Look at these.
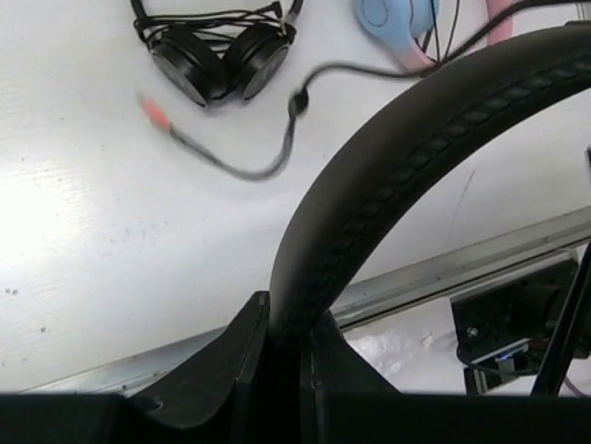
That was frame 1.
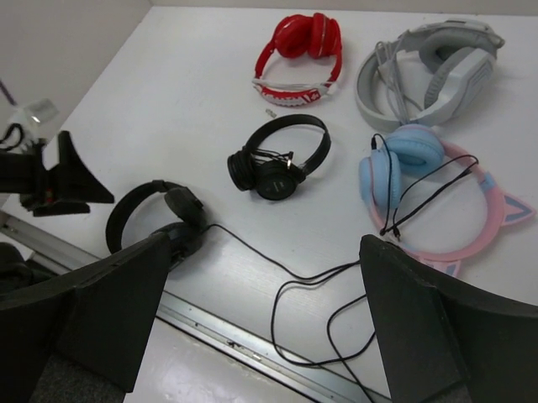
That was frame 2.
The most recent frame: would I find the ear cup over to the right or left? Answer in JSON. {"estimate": "right"}
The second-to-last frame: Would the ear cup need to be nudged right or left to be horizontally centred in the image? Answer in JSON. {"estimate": "right"}
